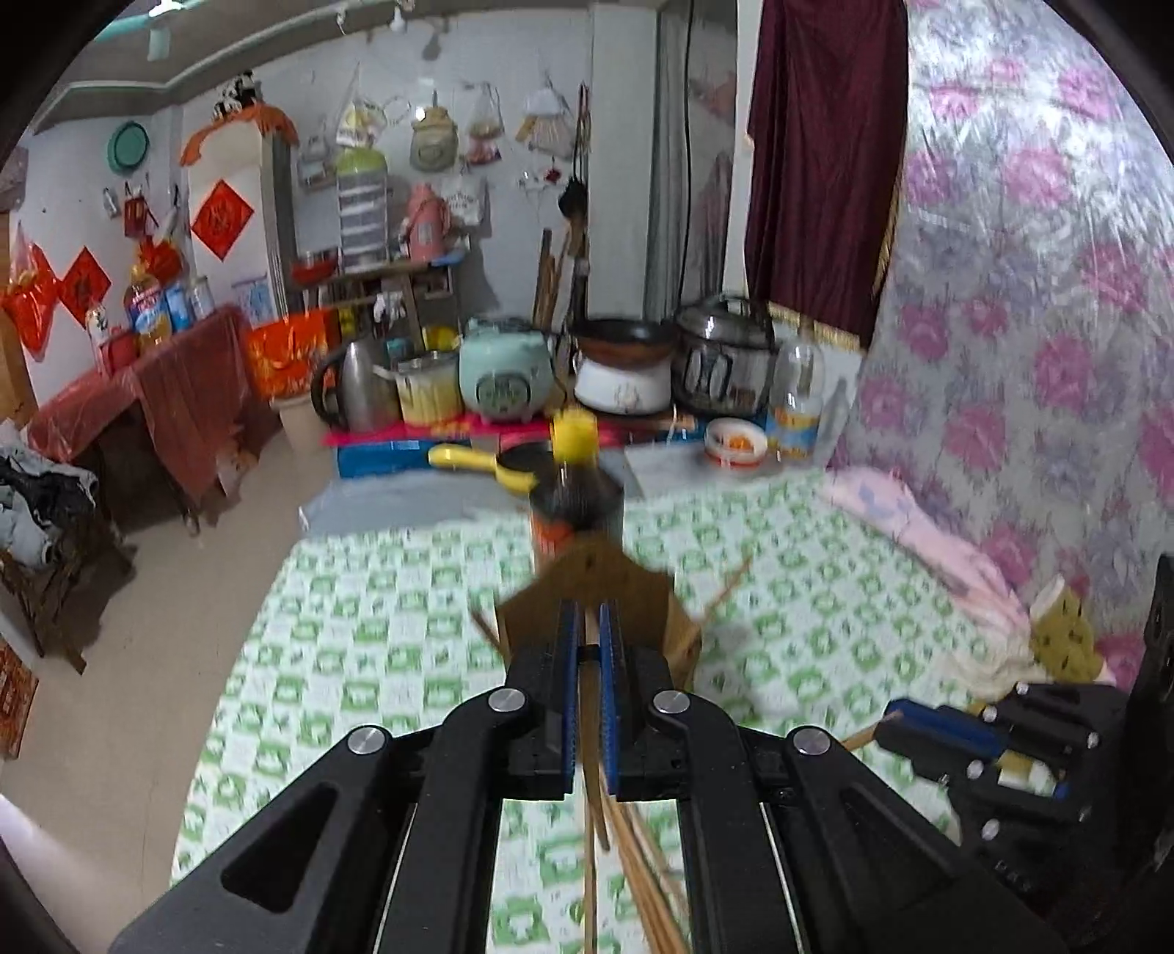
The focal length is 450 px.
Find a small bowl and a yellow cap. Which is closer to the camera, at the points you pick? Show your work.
Small bowl: pixel (735, 442), depth ≈ 80.6 cm
Yellow cap: pixel (577, 428), depth ≈ 31.9 cm
Comparison: 31.9 < 80.6
Closer: yellow cap
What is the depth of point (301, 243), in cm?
178.2
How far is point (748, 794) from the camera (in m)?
0.055
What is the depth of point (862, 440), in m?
0.750
